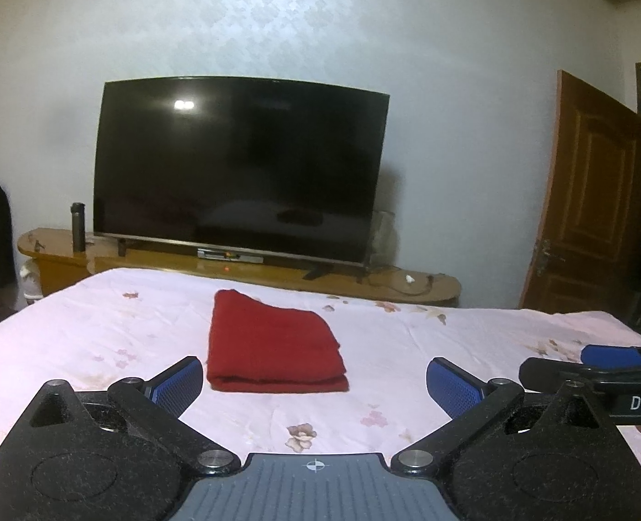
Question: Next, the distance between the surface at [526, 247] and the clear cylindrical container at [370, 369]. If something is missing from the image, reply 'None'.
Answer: None

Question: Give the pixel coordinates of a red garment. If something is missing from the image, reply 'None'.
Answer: [272, 344]

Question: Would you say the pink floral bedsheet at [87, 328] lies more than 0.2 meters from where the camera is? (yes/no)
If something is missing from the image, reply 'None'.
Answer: Yes

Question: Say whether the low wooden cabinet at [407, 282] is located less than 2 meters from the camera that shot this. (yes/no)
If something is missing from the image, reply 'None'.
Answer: Yes

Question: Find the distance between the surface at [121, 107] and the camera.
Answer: Close to 1.19 meters.

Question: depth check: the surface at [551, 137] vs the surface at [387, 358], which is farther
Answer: The surface at [551, 137] lies farther out.

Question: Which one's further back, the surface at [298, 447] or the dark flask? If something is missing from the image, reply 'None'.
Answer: My answer is the dark flask.

